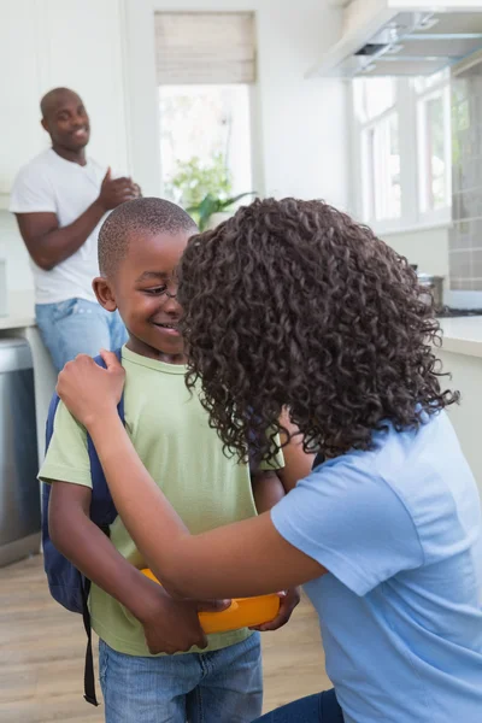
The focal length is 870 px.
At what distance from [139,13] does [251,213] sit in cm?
455

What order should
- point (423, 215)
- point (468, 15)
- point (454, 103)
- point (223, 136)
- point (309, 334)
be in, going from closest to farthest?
point (309, 334), point (468, 15), point (454, 103), point (423, 215), point (223, 136)

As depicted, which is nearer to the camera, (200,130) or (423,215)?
(423,215)

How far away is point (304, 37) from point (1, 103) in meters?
1.99

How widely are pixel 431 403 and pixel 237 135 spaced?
7.20 m

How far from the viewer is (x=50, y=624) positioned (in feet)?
8.18

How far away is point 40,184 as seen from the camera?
2689mm

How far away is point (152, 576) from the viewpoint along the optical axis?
93 centimetres

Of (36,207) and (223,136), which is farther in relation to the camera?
(223,136)

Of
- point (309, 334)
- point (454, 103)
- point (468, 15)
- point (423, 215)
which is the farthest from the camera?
point (423, 215)

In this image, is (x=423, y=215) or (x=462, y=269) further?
(x=423, y=215)

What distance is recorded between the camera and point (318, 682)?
6.62 feet

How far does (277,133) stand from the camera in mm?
5223

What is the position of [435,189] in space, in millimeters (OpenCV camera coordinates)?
(988, -872, 4395)

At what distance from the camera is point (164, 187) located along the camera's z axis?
5.70m

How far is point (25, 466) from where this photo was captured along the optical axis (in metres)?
3.12

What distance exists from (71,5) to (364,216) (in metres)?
2.12

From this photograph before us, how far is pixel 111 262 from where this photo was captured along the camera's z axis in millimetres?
1093

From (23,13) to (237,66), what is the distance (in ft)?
4.72

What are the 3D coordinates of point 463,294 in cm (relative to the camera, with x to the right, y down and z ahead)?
(68, -21, 266)

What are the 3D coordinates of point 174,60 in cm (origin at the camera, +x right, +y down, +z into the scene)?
(-39, -177, 509)

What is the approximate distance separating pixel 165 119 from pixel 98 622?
26.4ft

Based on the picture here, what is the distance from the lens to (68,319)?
111 inches
